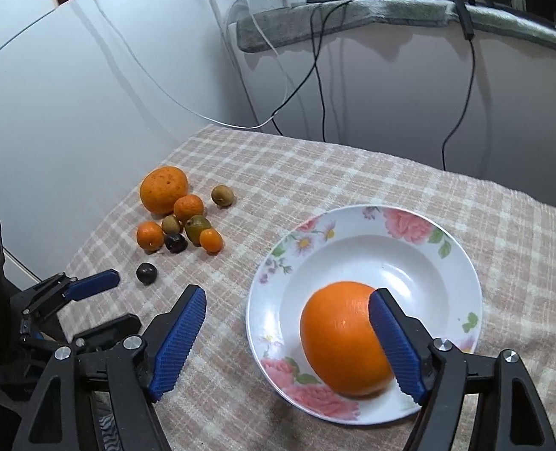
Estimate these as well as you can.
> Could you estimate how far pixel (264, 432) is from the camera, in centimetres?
15.1
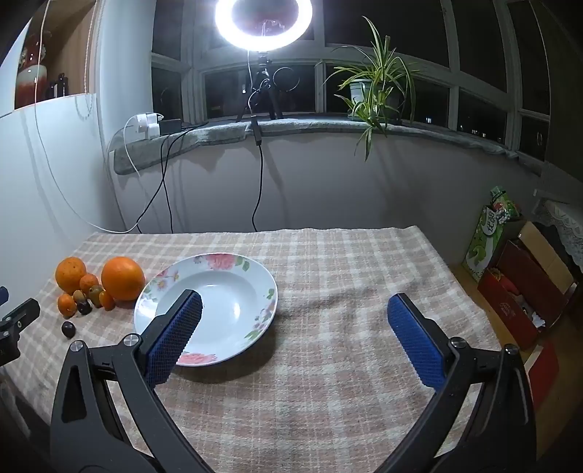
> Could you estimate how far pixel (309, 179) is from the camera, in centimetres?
53.0
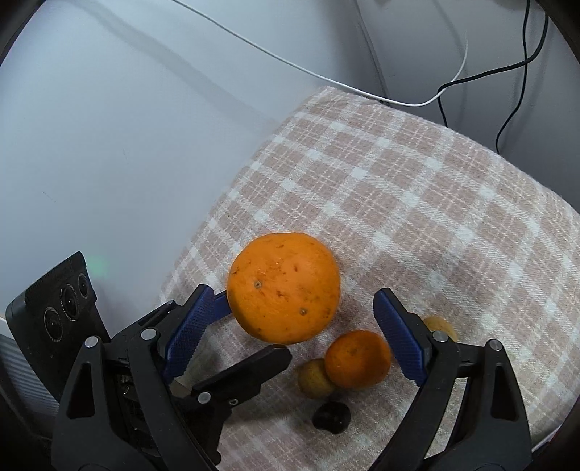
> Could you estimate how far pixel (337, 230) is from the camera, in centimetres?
16.5
